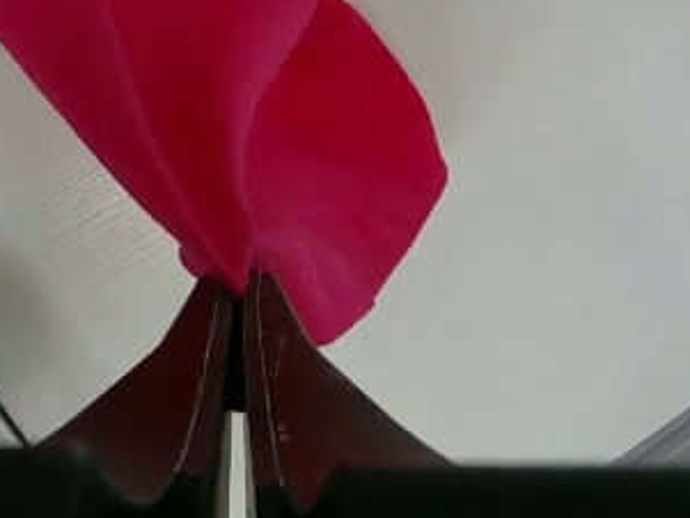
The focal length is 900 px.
Prompt: Tell me the distance from the camera to the point at (636, 241). Answer in a sentence.
Response: Looking through the camera, the point at (636, 241) is about 19.1 inches away.

Prompt: Tell me the distance from the camera to the point at (507, 276). Answer in a sentence.
Response: Looking through the camera, the point at (507, 276) is about 18.2 inches away.

Prompt: Tell me the distance from the camera to the point at (429, 195). Answer in a sentence.
Response: Looking through the camera, the point at (429, 195) is about 16.6 inches away.

Prompt: Tell me the distance from the camera to the point at (317, 120). Answer in a sentence.
Response: Looking through the camera, the point at (317, 120) is about 15.3 inches away.

Prompt: Tell me the distance from the camera to the point at (21, 289). Answer in a sentence.
Response: Looking through the camera, the point at (21, 289) is about 14.9 inches away.

Prompt: Tell me the distance from the camera to the point at (404, 388). Answer in a sentence.
Response: Looking through the camera, the point at (404, 388) is about 18.0 inches away.

Prompt: distance from camera to the point at (571, 404)? Answer in a sentence.
Response: The point at (571, 404) sits 19.6 inches from the camera.

Prompt: Could you tell me how far apart the point at (404, 388) and the point at (571, 404) really are? Answer in a sentence.
Response: Taking depth into account, the point at (404, 388) and the point at (571, 404) are 3.9 inches apart.

